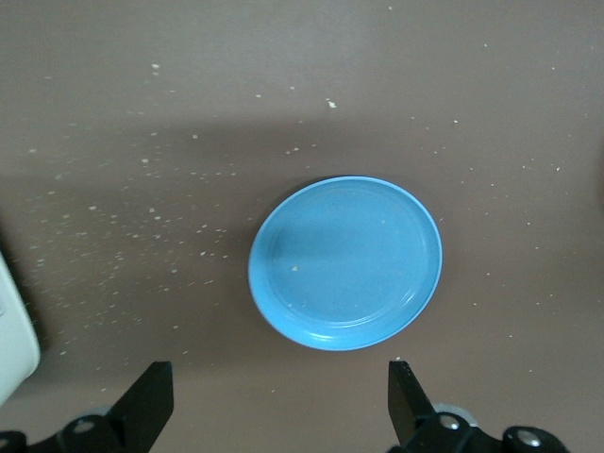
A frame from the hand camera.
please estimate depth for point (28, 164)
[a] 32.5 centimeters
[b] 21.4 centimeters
a
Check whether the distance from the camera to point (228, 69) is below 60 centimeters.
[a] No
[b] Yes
b
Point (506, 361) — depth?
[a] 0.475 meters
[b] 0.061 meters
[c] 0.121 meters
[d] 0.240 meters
a
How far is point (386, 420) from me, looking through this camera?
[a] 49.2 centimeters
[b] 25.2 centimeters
a
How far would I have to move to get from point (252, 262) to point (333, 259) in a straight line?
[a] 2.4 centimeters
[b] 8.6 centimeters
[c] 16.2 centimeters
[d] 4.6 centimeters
b
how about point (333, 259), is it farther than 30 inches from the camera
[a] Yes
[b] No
b
